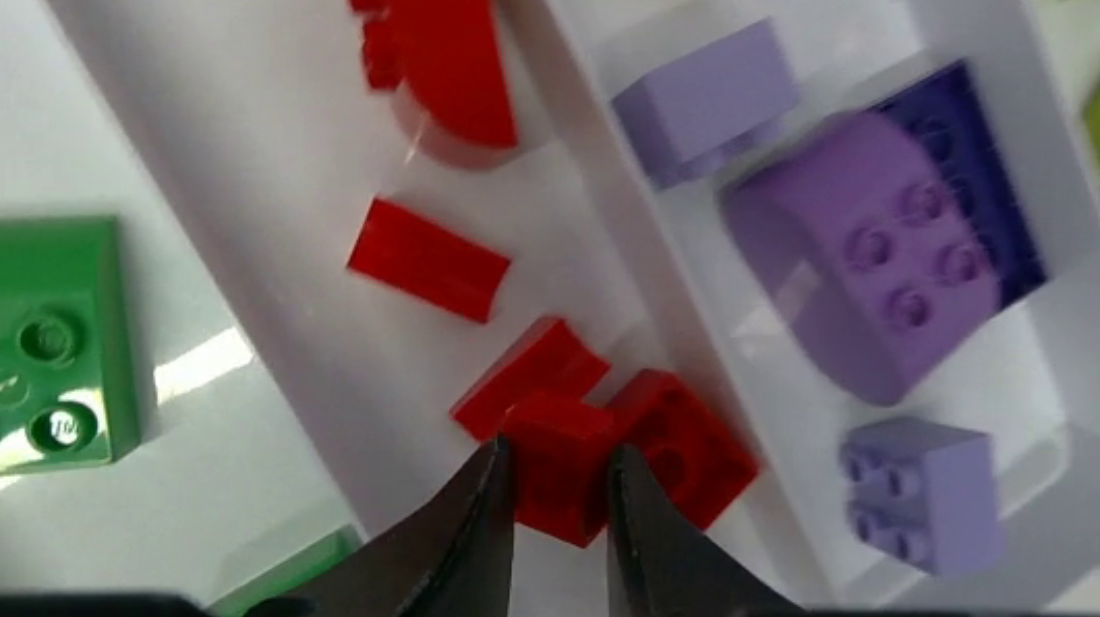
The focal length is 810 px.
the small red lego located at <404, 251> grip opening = 1.5 cm.
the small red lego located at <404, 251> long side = 3.1 cm.
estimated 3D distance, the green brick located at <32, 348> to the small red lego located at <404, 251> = 6.9 cm.
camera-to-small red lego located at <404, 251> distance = 16.8 cm.
